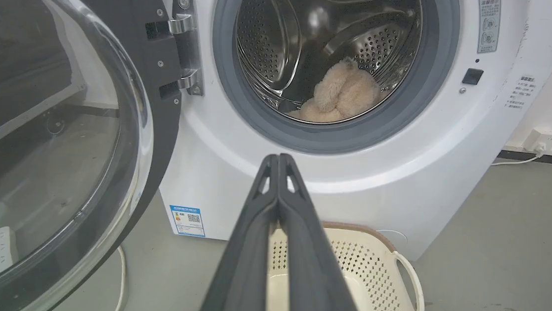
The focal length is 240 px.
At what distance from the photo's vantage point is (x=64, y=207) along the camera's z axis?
0.903ft

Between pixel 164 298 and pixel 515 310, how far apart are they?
808 mm

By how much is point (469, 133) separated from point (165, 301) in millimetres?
662

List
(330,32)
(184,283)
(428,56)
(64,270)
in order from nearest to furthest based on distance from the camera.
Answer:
1. (64,270)
2. (428,56)
3. (184,283)
4. (330,32)

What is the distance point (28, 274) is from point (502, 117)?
0.621m

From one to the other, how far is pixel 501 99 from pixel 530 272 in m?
0.604

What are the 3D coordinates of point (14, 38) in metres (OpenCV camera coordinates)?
(-0.202, -0.090, 0.178)

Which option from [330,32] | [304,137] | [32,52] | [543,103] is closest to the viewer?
[32,52]

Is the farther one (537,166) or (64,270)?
(537,166)

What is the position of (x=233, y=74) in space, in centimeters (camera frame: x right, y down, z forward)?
(-6.6, -12.4, 36.7)

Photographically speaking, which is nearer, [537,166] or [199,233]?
[199,233]

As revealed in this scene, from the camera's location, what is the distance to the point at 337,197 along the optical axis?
47.5cm

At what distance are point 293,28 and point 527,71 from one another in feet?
1.713

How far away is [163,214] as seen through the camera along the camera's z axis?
68.8cm

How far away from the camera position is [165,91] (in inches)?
12.78

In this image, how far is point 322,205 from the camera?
49.1 centimetres

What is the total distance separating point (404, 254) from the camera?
0.570 m

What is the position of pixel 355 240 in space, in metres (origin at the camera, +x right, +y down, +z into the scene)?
(0.170, 0.186, 0.527)

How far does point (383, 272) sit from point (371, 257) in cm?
4.0

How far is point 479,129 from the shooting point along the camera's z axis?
353mm

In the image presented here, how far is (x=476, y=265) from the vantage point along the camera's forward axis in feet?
2.018

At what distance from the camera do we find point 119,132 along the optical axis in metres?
0.276
